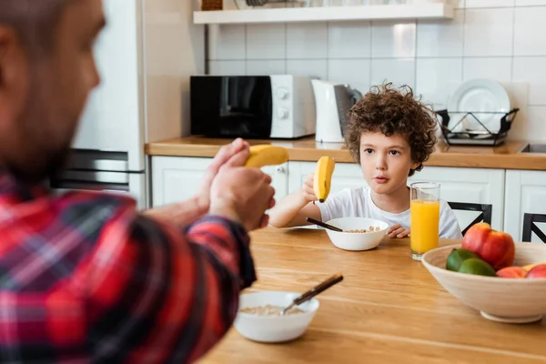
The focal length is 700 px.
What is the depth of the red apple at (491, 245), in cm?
126.9
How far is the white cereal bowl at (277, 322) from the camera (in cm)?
104.4
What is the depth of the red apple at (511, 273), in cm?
116.1
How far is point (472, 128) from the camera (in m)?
2.923
